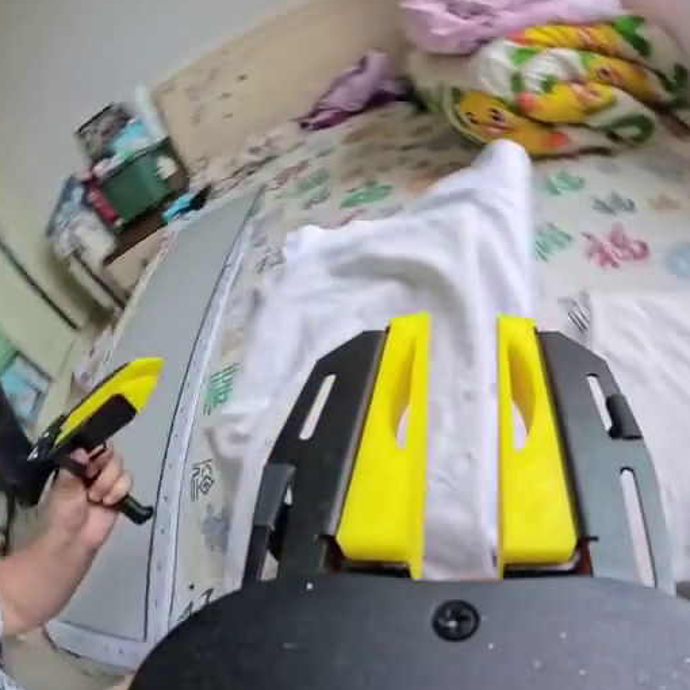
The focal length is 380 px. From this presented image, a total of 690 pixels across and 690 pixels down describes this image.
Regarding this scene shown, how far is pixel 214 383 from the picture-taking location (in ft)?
2.727

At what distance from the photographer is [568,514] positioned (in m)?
0.056

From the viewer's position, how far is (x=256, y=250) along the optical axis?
1.172 m

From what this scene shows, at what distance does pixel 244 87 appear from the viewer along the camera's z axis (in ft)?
6.607

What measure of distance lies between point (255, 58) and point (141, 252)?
4.186ft

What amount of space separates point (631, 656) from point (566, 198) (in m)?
0.969

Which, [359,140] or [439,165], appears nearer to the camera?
[439,165]

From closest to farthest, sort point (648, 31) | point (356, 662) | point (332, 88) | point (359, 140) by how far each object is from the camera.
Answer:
point (356, 662)
point (648, 31)
point (359, 140)
point (332, 88)

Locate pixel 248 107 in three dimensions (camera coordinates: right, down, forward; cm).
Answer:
(-66.6, -138.9, 208.1)

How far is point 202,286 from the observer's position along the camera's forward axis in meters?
1.190

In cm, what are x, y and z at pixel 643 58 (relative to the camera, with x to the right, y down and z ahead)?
(79.3, -85.8, 67.7)

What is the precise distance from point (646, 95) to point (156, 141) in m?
2.549

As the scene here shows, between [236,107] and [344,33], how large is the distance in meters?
0.769

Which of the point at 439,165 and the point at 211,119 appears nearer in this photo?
the point at 439,165

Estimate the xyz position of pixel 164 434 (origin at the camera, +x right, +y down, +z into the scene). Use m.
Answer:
(-0.396, 0.187, 0.795)

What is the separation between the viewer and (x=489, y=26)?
2.378 feet

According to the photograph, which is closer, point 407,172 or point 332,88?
point 407,172

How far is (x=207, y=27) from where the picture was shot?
1.820m

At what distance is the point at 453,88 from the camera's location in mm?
906

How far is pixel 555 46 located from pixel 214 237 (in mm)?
1314

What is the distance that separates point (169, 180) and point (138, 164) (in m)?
0.233

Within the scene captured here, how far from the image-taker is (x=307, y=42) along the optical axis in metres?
1.847

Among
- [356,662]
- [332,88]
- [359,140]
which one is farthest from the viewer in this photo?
[332,88]
